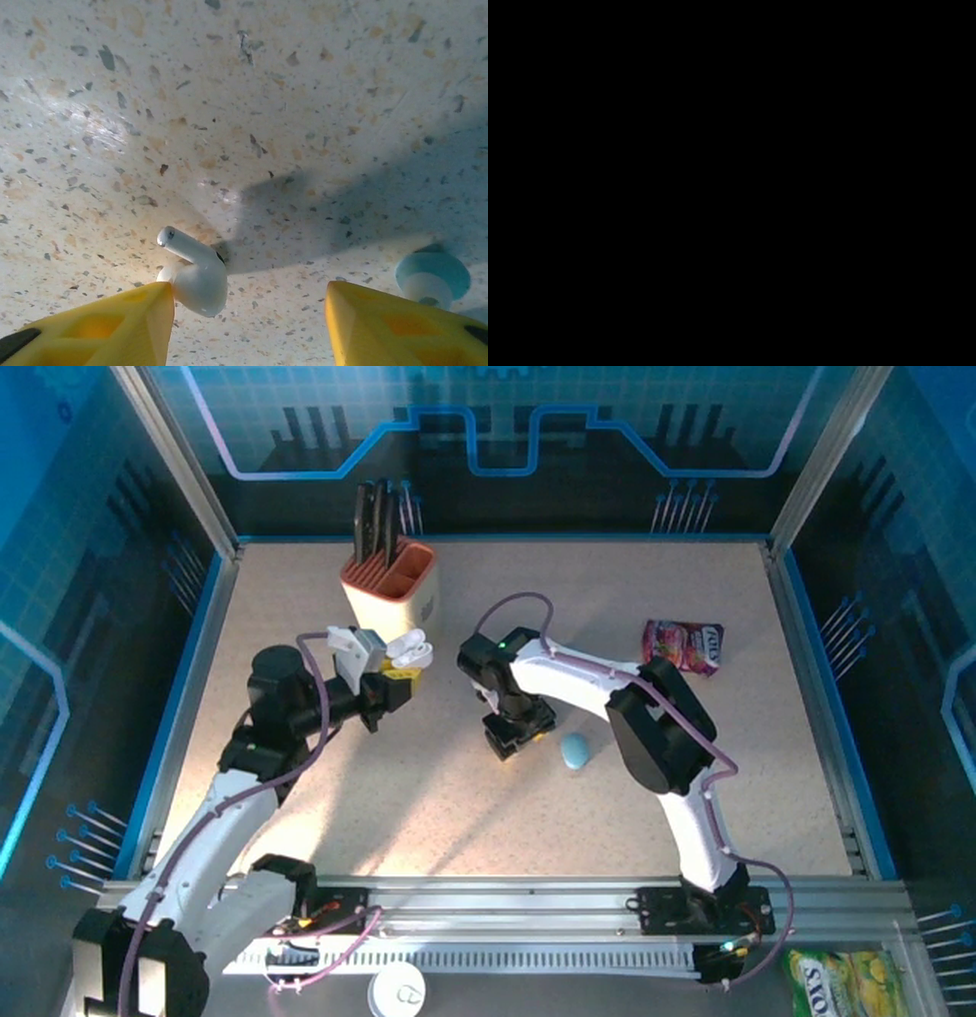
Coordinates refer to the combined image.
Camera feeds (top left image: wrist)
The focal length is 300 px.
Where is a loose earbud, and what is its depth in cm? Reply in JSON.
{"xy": [194, 277], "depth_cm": 8.6}
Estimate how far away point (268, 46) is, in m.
0.066
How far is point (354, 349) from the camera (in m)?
0.070
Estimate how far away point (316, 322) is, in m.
0.117
